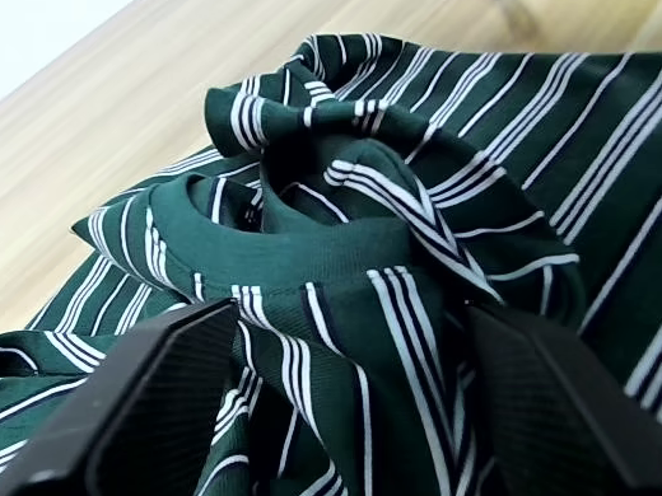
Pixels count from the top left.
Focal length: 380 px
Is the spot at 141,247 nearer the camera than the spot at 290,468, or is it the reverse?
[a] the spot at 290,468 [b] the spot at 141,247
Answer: a
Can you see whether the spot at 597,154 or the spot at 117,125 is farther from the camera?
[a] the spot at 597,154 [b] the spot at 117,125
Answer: b
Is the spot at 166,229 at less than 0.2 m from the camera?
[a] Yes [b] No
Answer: a
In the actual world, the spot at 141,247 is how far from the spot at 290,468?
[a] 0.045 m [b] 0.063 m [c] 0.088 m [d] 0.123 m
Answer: c
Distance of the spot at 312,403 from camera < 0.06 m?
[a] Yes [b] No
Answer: b
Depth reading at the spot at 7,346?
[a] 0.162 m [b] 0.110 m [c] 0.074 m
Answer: a
